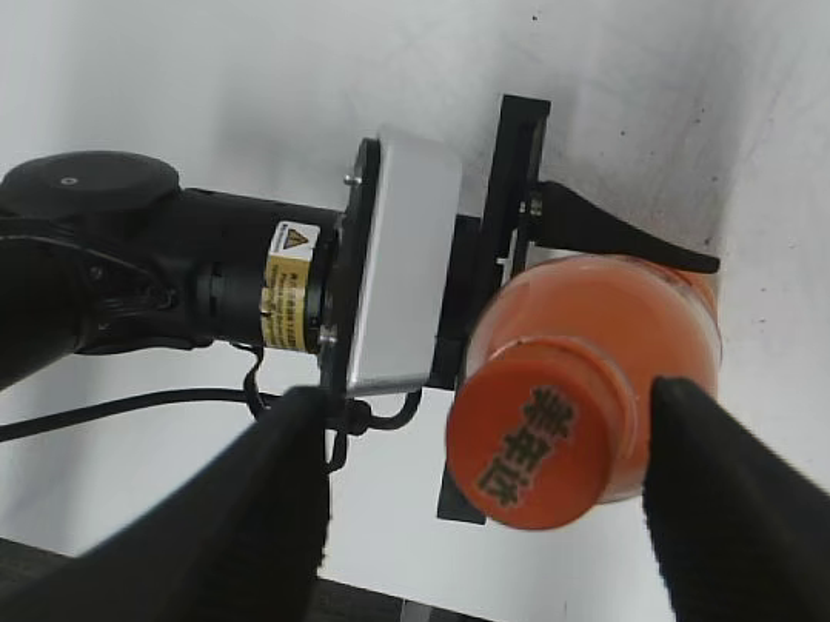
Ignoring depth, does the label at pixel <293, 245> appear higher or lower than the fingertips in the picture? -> higher
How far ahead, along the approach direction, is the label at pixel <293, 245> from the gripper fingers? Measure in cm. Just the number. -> 15.8
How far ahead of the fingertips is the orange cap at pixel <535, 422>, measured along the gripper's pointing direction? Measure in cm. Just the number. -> 0.8
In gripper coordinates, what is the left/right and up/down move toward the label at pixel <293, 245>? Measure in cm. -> left 6.8 / down 2.8
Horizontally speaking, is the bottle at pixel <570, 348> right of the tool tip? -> yes
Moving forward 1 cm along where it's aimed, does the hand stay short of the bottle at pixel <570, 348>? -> yes
